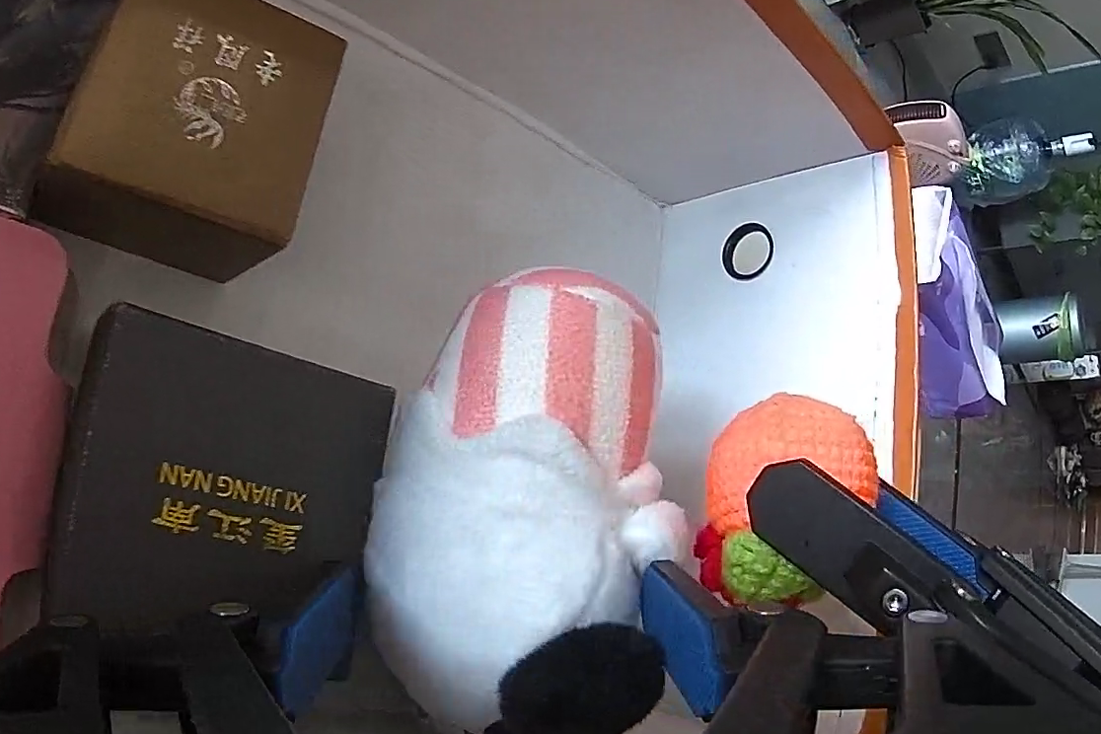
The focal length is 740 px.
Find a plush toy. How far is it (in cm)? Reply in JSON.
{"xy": [519, 524], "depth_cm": 13.0}
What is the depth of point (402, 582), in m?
0.131
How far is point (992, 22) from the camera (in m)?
1.643
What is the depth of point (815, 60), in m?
0.198
